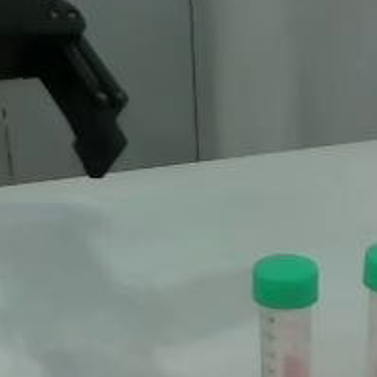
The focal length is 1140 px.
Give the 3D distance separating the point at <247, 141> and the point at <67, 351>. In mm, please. Approximately 1187 mm
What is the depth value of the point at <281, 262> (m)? Approximately 0.40 m
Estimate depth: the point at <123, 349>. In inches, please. Approximately 23 in
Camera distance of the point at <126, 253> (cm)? Approximately 70 cm
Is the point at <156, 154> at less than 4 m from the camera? Yes
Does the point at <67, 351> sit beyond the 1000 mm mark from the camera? No
